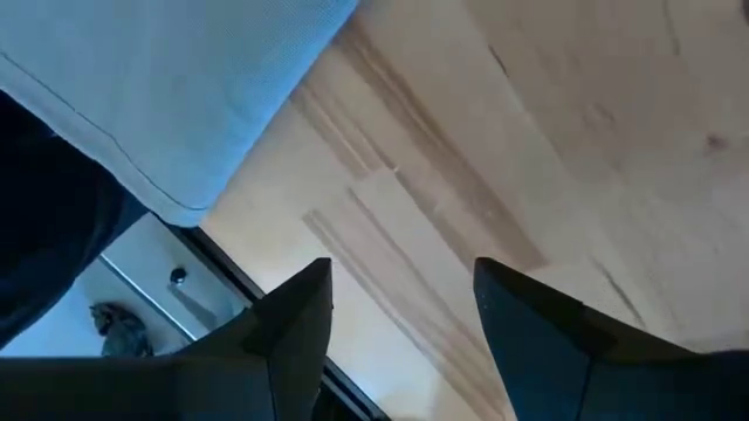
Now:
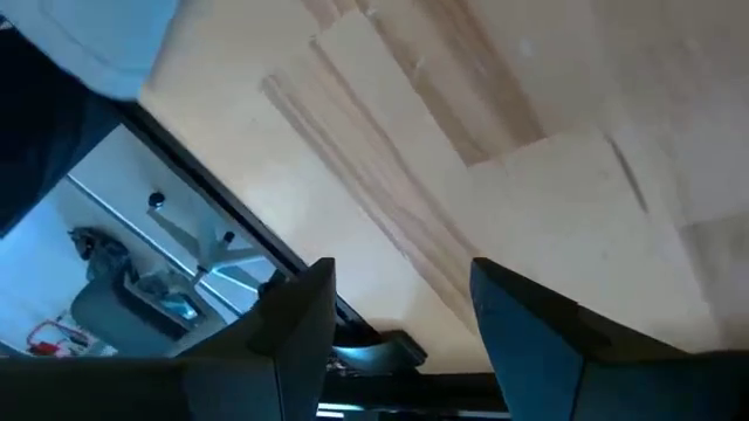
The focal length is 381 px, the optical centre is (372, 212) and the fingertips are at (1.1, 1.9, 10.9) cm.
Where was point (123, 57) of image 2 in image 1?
[193, 197]
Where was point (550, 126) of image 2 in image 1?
[550, 256]
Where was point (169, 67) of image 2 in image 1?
[227, 201]
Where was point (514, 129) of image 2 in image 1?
[520, 259]
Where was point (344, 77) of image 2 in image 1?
[373, 214]
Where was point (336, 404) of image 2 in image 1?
out of view
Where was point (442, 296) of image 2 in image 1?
[462, 394]
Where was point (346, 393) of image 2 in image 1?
out of view
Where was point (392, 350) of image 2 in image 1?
out of view
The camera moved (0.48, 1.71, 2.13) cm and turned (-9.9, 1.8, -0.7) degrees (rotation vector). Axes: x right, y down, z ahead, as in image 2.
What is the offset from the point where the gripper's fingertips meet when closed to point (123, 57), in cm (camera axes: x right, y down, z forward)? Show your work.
In image 1: (193, 197)
Lens distortion: small
Without the rotation = (193, 197) rotated by (9.9, -1.8, 0.7) degrees = (174, 127)
Disparity in y = 127 - 57 = 70 px
Pixels from centre = 127 - 212 = -85 px
Depth = (focal length * move down - pixels from centre * move ahead) / disparity = (381 * 1.71 - (-85) * 2.13) / 70 = (651.51 - (-181.05)) / 70 = 832.56 / 70 = 11.9 cm
Right of the camera = (x - centre x) * depth / focal length = (123 - 372) * 11.9 / 381 = -7.8 cm
Down from the camera = (y - centre y) * depth / focal length = (57 - 212) * 11.9 / 381 = -4.8 cm
From the fingertips = (right, down, depth) - fingertips = (-7.8, -4.8, 11.9) - (1.1, 1.9, 10.9) = (-8.9, -6.7, 1.0) cm
Between the fingers? no
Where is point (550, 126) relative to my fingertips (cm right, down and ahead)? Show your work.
In image 1: (550, 256)
Lens distortion: small
Without the rotation = (550, 256) rotated by (9.9, -1.8, 0.7) degrees = (535, 192)
Disparity in y = 192 - 126 = 66 px
Pixels from centre = 192 - 212 = -20 px
Depth = (focal length * move down - pixels from centre * move ahead) / disparity = (381 * 1.71 - (-20) * 2.13) / 66 = (651.51 - (-42.6)) / 66 = 694.11 / 66 = 10.5 cm
Right of the camera = (x - centre x) * depth / focal length = (550 - 372) * 10.5 / 381 = 4.9 cm
Down from the camera = (y - centre y) * depth / focal length = (126 - 212) * 10.5 / 381 = -2.4 cm
From the fingertips = (right, down, depth) - fingertips = (4.9, -2.4, 10.5) - (1.1, 1.9, 10.9) = (3.8, -4.3, -0.4) cm
Between the fingers? no
